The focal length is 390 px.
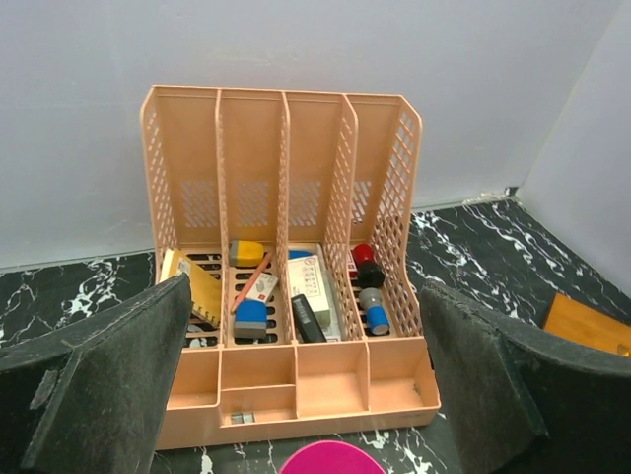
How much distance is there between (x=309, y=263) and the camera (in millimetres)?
571

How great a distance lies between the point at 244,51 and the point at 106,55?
175 mm

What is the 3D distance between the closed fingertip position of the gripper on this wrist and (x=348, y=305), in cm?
36.3

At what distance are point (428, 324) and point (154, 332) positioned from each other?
0.299 feet

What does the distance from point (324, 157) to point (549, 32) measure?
0.47m

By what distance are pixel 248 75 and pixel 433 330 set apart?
0.52 meters

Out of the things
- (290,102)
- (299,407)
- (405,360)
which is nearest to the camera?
(299,407)

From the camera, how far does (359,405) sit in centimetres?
43.9

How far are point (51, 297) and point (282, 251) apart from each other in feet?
1.11

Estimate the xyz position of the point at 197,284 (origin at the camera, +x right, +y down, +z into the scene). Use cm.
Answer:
(-15.0, 6.1, 52.3)

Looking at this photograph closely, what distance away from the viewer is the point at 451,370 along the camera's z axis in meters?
0.12

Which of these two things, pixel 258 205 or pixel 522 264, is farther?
pixel 522 264

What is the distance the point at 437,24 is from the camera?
59.4 cm

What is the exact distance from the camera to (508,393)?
8.2cm

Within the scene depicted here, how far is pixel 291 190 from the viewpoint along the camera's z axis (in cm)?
59.2

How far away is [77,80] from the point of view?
48.7 centimetres

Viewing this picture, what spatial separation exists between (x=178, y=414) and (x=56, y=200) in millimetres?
393

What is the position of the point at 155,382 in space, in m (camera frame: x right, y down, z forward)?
(-0.046, 0.043, 0.115)

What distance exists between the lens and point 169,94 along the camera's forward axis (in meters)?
0.47

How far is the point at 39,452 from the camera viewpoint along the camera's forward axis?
0.224 feet

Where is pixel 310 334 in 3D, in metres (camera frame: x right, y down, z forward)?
(0.002, 0.116, 0.477)

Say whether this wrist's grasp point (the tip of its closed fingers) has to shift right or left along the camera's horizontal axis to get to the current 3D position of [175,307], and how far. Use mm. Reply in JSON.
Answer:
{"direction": "left", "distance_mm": 44}

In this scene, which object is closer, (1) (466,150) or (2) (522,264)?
(2) (522,264)

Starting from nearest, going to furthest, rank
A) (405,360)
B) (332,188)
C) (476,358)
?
(476,358)
(405,360)
(332,188)

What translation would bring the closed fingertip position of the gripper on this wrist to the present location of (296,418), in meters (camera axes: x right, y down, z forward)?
(-0.011, 0.173, 0.264)

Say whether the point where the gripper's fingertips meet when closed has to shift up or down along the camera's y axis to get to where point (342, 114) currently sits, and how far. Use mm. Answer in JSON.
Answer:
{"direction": "up", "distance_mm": 183}

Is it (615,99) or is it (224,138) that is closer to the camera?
(224,138)
